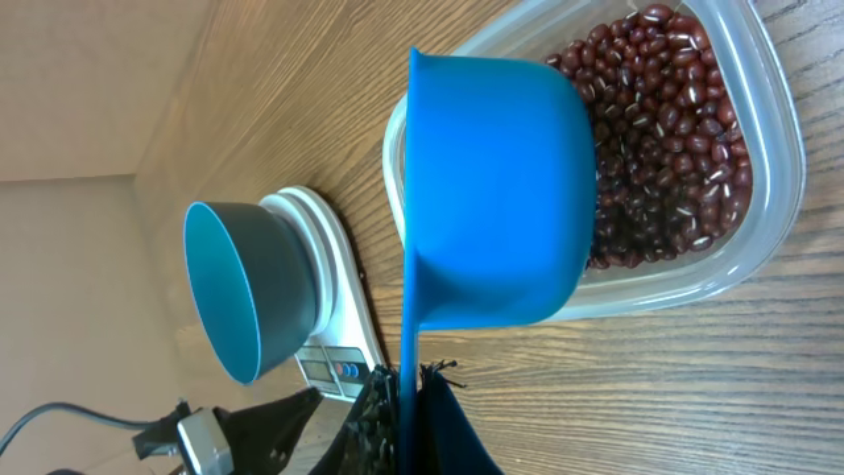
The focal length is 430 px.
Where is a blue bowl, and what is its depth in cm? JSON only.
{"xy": [251, 277], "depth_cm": 31.4}
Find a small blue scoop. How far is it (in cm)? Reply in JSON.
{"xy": [503, 218], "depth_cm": 8.9}
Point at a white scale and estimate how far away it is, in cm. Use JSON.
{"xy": [338, 356], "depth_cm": 41.1}
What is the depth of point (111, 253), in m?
0.994
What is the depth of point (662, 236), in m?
0.156
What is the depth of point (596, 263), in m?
0.180
